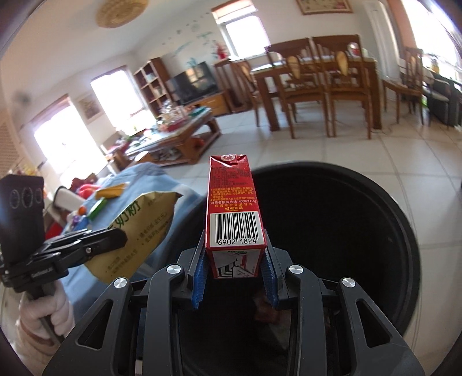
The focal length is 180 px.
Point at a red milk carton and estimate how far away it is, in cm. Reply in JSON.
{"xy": [234, 238], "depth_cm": 9.4}
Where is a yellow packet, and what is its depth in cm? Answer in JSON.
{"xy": [145, 221], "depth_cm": 17.1}
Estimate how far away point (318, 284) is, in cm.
6.5
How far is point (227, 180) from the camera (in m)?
0.13
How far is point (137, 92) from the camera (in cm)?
370.8
